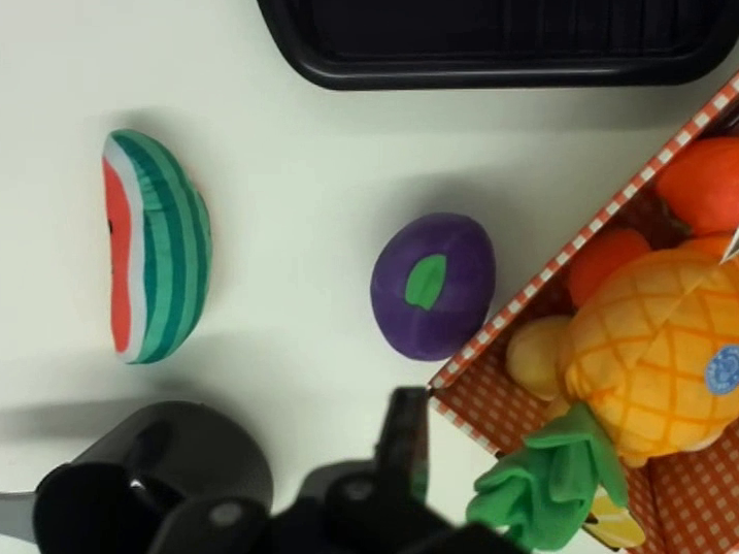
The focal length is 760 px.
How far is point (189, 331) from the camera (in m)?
0.44
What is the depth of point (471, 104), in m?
0.42
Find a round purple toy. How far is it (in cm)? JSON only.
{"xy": [447, 311], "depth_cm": 39.3}
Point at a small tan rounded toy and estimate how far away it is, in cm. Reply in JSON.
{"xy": [535, 355], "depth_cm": 40.2}
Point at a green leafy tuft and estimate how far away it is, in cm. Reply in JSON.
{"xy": [547, 485], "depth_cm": 31.7}
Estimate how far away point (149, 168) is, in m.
0.40
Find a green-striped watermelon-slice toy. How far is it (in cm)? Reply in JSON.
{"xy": [164, 253], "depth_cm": 40.4}
